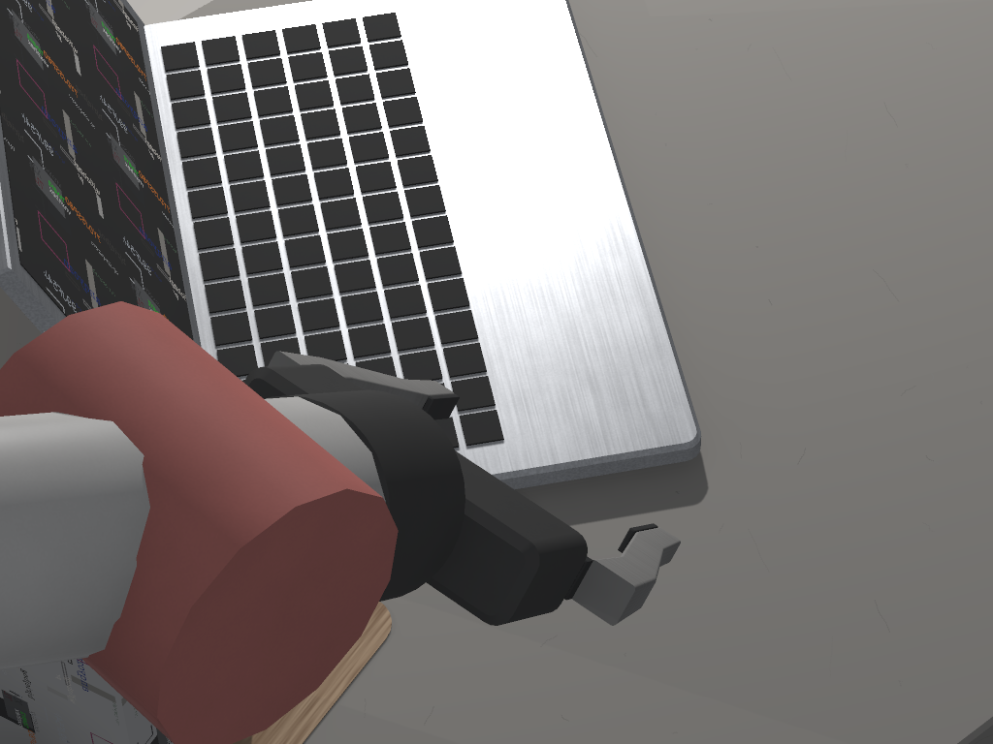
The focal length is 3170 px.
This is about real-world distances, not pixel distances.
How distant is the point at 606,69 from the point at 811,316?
17.7 centimetres

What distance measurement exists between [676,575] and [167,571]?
503 millimetres

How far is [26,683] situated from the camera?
3.848 ft

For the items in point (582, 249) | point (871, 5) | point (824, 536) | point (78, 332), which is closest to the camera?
point (78, 332)

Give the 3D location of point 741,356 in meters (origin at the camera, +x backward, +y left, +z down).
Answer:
(-1.368, -0.106, -0.007)

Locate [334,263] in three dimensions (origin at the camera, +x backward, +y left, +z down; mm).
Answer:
(-1390, 71, -48)

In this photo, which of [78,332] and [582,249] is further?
[582,249]

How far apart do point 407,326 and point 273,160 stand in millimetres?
118

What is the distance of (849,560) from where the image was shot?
129.7 centimetres

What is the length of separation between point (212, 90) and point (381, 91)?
78 mm

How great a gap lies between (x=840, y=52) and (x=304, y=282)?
28.9 centimetres

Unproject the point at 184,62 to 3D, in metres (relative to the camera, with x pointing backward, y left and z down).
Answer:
(-1.471, 0.145, -0.144)

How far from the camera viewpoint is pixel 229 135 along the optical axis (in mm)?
1440

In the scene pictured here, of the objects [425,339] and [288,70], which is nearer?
[425,339]

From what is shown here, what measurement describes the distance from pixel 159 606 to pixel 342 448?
0.109 meters

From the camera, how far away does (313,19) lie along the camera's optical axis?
4.886ft

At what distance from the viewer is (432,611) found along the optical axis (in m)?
1.284

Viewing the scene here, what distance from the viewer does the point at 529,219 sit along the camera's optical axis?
140.5 cm

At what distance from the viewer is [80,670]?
44.95 inches

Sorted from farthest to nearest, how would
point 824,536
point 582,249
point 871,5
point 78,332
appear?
point 871,5
point 582,249
point 824,536
point 78,332

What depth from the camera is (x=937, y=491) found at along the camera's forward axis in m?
1.319

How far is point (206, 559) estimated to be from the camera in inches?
32.05
